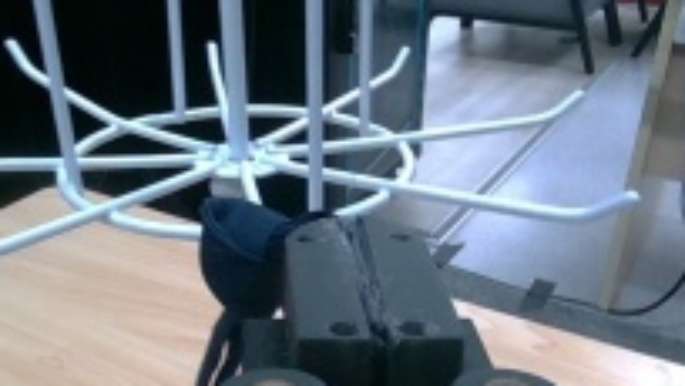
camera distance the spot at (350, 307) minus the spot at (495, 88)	-281 cm
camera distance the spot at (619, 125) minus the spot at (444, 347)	242 cm
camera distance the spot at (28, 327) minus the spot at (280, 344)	38 cm
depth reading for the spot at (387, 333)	8 cm
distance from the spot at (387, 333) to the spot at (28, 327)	44 cm
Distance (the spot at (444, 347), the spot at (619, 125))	259 cm
